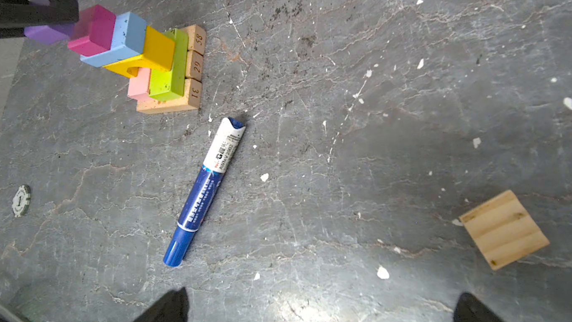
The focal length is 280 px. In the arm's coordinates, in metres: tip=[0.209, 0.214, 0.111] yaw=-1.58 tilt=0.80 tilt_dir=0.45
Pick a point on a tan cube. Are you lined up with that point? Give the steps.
Tan cube: at (506, 233)
Going straight down, the gripper lands at: (381, 261)
Error right in the image: about 0.071 m
Error up in the image: about 0.018 m
Image right, in the arm's axes = (cos(yaw), sin(yaw)) = (cos(-1.58), sin(-1.58)) = (-0.009, -1.000)
Image up, in the arm's axes = (-sin(yaw), cos(yaw)) = (1.000, -0.009)
Move = error right * image right + error up * image up = 0.071 * (-0.009, -1.000) + 0.018 * (1.000, -0.009) = (0.017, -0.071) m
New position = tip + move = (0.209, 0.214) + (0.017, -0.071) = (0.226, 0.143) m
Distance to move = sqrt(0.017^2 + (-0.071)^2) = 0.073 m
Lined up (within 0.02 m)? 0.073 >= 0.02, so no
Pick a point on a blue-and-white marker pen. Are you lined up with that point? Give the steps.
Blue-and-white marker pen: at (232, 128)
Going straight down, the gripper lands at: (381, 261)
Error right in the image: about -0.114 m
Error up in the image: about 0.093 m
Image right, in the arm's axes = (cos(yaw), sin(yaw)) = (cos(-1.58), sin(-1.58)) = (-0.009, -1.000)
Image up, in the arm's axes = (-sin(yaw), cos(yaw)) = (1.000, -0.009)
Move = error right * image right + error up * image up = -0.114 * (-0.009, -1.000) + 0.093 * (1.000, -0.009) = (0.094, 0.113) m
New position = tip + move = (0.209, 0.214) + (0.094, 0.113) = (0.303, 0.327) m
Distance to move = sqrt(0.094^2 + 0.113^2) = 0.147 m
Lined up (within 0.02 m)? 0.147 >= 0.02, so no
